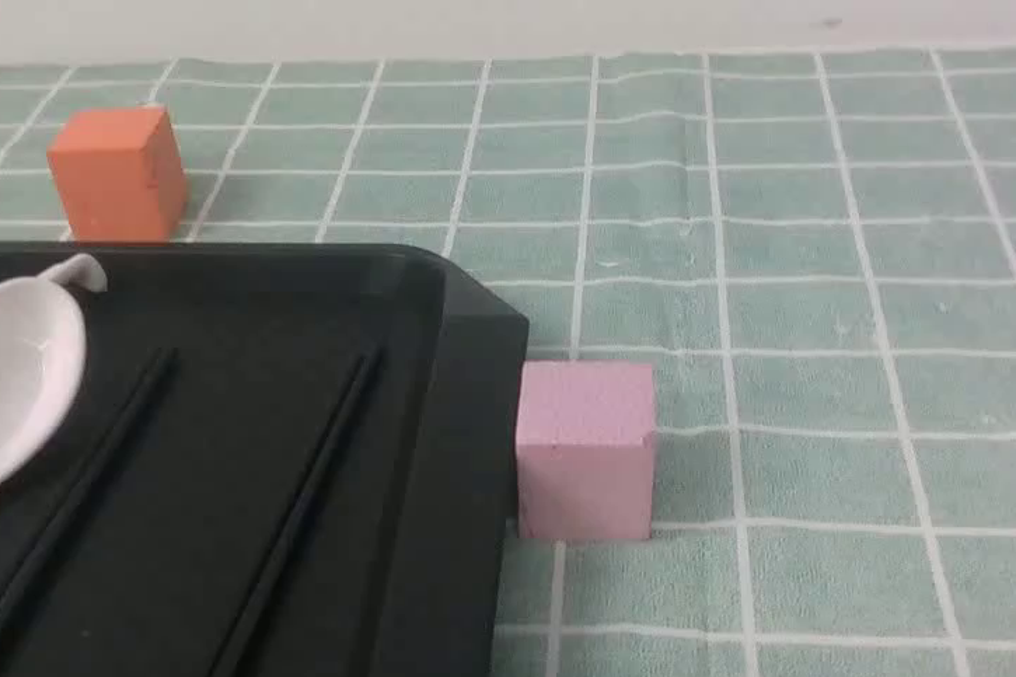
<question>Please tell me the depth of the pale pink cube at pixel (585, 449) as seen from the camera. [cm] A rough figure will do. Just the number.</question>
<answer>31</answer>
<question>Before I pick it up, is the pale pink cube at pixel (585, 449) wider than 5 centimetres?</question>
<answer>No</answer>
